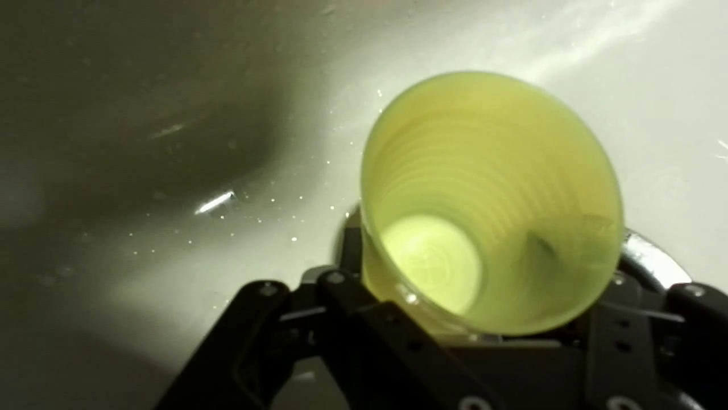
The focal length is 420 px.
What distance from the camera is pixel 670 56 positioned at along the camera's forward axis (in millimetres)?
253

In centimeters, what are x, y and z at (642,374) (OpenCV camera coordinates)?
(5.1, 3.1, 7.7)

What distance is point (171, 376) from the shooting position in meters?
0.159

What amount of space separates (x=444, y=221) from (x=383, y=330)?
0.110 m

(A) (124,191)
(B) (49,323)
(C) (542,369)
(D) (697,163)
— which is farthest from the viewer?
(D) (697,163)

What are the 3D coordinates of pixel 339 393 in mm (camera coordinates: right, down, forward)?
(-11, 73, 163)

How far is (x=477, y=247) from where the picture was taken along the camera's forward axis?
190 mm

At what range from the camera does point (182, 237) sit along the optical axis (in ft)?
0.592

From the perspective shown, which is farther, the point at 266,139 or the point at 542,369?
the point at 266,139

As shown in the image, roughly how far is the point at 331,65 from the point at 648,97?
18.2 cm

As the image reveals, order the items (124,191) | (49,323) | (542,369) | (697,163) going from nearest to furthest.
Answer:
(542,369)
(49,323)
(124,191)
(697,163)

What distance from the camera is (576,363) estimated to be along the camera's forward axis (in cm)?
9.0

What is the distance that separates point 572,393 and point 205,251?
14.8cm

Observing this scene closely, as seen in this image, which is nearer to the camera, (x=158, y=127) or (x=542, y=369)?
(x=542, y=369)

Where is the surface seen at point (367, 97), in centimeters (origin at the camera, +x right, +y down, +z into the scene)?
(0.0, -5.7, 22.0)

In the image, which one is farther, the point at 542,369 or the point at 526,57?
the point at 526,57

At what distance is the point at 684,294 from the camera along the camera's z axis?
0.367 ft

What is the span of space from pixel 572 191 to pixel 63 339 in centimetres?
19.6

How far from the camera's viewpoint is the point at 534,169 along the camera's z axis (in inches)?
6.12

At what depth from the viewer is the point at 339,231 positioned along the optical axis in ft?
0.627

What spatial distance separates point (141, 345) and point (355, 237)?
9.4 centimetres

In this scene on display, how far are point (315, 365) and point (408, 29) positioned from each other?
180mm

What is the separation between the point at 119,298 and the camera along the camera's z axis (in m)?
0.167
